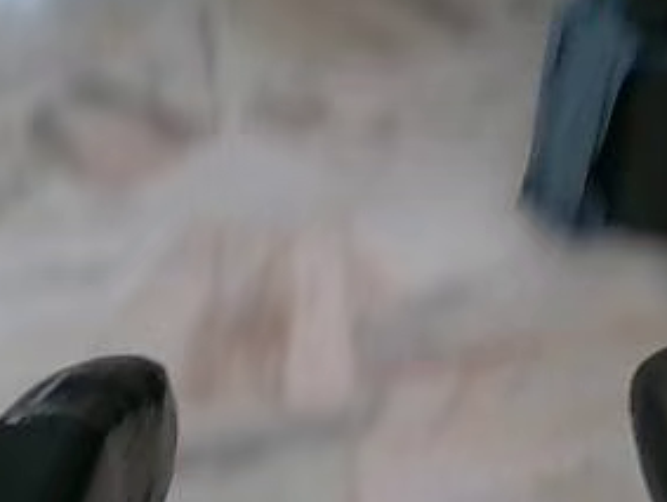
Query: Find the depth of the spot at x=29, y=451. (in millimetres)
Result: about 73 mm
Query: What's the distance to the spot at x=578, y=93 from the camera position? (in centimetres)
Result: about 109.0 cm
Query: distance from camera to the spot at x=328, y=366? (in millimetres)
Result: about 1041 mm
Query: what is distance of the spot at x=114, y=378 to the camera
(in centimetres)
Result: about 9.3 cm
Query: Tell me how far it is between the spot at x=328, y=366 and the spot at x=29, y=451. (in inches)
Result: about 38.4 in
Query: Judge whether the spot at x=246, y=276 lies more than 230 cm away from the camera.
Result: no
